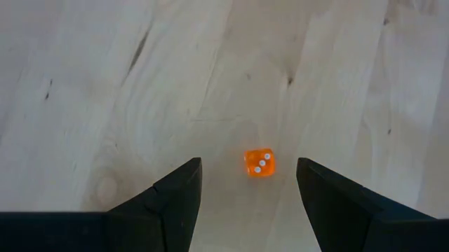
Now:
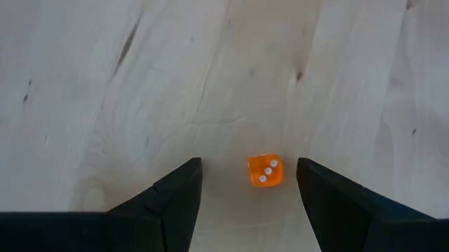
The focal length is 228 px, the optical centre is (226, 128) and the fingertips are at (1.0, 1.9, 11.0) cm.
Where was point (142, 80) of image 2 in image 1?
[152, 81]
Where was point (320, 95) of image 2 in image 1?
[308, 98]
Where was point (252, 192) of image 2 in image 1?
[247, 182]
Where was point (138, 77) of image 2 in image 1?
[148, 79]
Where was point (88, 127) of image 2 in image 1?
[102, 122]
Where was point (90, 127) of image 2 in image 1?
[104, 123]
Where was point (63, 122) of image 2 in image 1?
[79, 118]
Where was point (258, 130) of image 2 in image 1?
[254, 127]
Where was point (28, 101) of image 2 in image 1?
[49, 98]
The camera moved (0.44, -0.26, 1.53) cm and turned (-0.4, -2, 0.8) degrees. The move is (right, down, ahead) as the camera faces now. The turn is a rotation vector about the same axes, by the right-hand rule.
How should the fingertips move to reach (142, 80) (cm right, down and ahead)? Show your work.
Match in image 1: (152, 81)
Lens distortion: small
With the camera's turn undone = (152, 81) rotated by (0.4, 2, -0.8) degrees = (160, 81)
Shift in x = 160 − 142 = 18 px
Pixels from centre = 160 − 226 = -66 px
Depth = (focal length × move right − pixels from centre × move ahead) ÷ shift = (228 × 0.44 − (-66) × 1.53) ÷ 18 = (100.32 − (-100.98)) ÷ 18 = 201.3 ÷ 18 = 11.2 cm
Right of the camera = (x − centre x) × depth ÷ focal length = (142 − 226) × 11.2 ÷ 228 = -4.1 cm
Down from the camera = (y − centre y) × depth ÷ focal length = (80 − 128) × 11.2 ÷ 228 = -2.4 cm
Offset = (right, down, depth) − fingertips = (-4.1, -2.4, 11.2) − (1.0, 1.9, 11.0) = (-5.1, -4.3, 0.2) cm
Between the fingers? no
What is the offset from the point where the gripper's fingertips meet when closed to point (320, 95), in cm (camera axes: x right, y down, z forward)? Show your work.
Match in image 1: (308, 98)
Lens distortion: small
With the camera's turn undone = (308, 98) rotated by (0.4, 2, -0.8) degrees = (317, 95)
Shift in x = 317 − 320 = -3 px, too small to triangulate
Estimated depth ≈ 12.8 cm
Right of the camera = (x − centre x) × depth ÷ focal length = (320 − 226) × 12.8 ÷ 228 = 5.3 cm
Down from the camera = (y − centre y) × depth ÷ focal length = (95 − 128) × 12.8 ÷ 228 = -1.9 cm
Offset = (right, down, depth) − fingertips = (5.3, -1.9, 12.8) − (1.0, 1.9, 11.0) = (4.3, -3.8, 1.8) cm
Between the fingers? no
